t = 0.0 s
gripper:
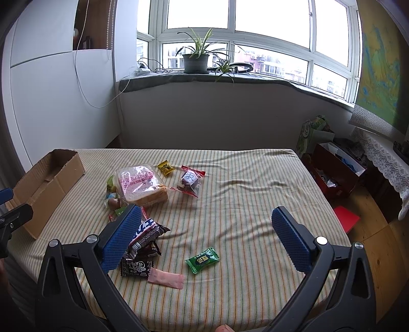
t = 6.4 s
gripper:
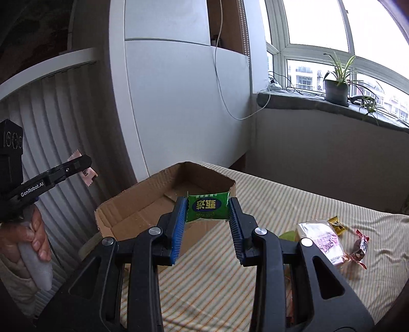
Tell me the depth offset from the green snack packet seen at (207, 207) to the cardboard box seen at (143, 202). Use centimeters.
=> Roughly 22.1 centimeters farther from the camera.
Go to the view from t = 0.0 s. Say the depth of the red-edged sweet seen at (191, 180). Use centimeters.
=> Somewhere near 30.7 centimeters.
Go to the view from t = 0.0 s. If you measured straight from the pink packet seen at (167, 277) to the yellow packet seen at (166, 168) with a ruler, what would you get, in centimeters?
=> 24.6 centimeters
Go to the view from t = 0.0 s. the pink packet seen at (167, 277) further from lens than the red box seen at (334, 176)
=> nope
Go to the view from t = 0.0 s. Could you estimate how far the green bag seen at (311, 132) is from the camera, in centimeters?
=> Depth: 72.7 centimeters.
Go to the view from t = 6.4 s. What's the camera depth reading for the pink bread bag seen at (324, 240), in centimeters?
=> The camera is 17.7 centimeters from the pink bread bag seen at (324, 240).
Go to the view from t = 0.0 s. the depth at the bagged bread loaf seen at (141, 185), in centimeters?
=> Roughly 27.6 centimeters.
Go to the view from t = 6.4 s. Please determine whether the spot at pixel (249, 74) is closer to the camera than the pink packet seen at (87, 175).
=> nope
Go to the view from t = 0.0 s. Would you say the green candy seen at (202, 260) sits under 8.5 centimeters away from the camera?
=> nope
